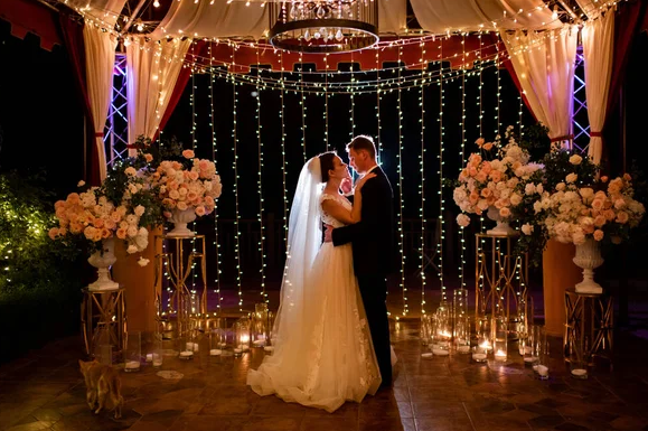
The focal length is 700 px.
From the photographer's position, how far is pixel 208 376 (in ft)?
16.7

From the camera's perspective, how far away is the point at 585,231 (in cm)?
495

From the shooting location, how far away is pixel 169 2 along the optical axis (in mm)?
7322

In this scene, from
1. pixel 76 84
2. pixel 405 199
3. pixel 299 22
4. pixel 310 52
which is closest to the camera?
pixel 299 22

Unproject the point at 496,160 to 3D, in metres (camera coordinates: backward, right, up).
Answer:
(-5.87, 1.44, 0.46)

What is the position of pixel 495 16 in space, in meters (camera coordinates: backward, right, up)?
(-6.94, 1.69, 1.97)

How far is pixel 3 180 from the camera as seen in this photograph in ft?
19.7

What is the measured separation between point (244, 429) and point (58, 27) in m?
4.20

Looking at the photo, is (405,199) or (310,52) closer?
(310,52)

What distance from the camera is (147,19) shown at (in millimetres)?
7281

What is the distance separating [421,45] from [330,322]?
4212 millimetres

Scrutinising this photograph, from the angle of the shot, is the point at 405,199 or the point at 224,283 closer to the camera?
the point at 224,283

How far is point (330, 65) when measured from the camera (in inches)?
320

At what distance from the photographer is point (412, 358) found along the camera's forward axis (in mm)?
5596

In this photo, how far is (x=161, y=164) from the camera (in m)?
6.10

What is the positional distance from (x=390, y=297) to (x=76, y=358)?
4.36 meters

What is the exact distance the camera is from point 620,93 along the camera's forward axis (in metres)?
6.75

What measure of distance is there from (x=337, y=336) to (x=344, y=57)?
15.1 feet

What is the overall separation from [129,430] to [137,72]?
4231mm

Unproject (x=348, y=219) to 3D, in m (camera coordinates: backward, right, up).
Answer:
(-4.77, 0.17, -0.03)

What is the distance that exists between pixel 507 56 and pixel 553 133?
1029 millimetres

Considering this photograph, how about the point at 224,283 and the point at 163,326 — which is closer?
the point at 163,326

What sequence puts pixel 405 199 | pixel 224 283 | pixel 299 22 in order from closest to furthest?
pixel 299 22
pixel 224 283
pixel 405 199
